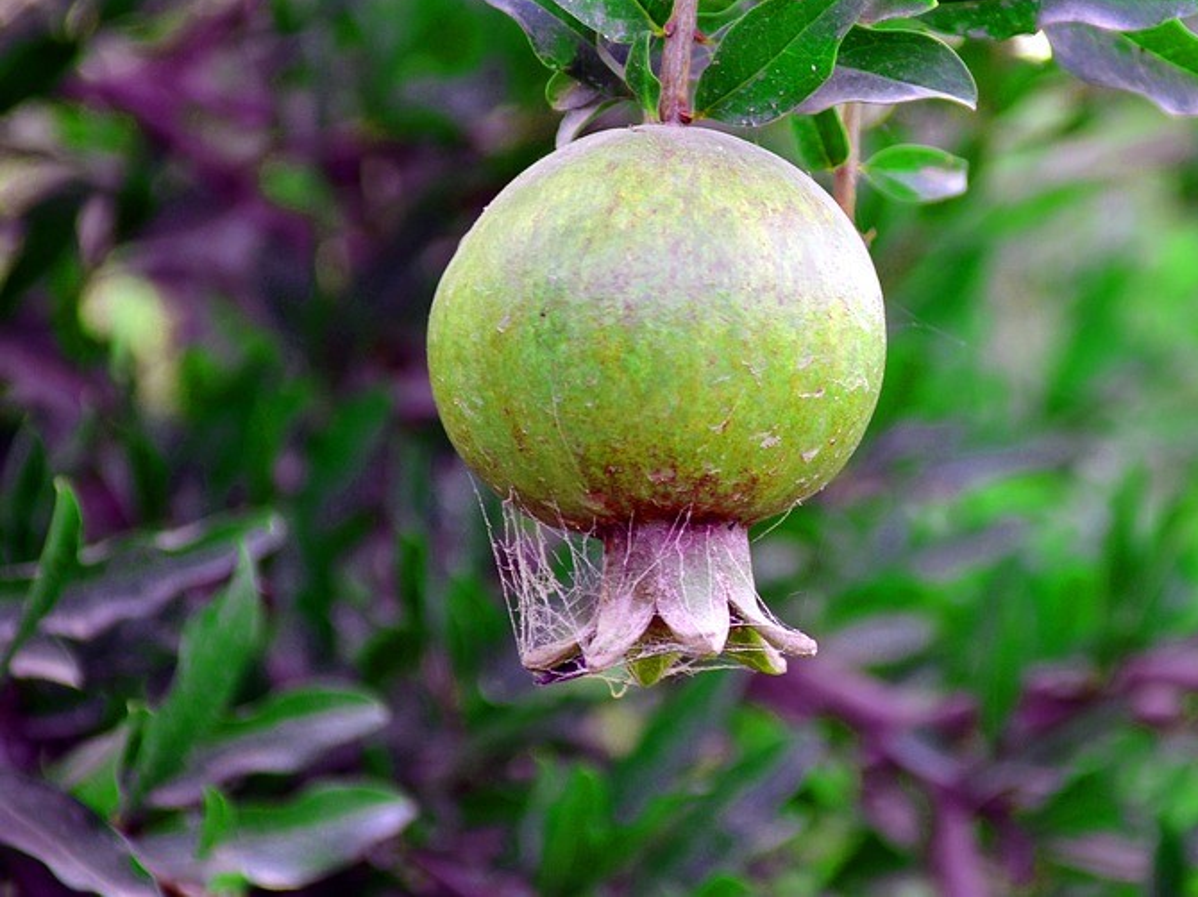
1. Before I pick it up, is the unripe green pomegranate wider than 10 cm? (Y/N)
N.
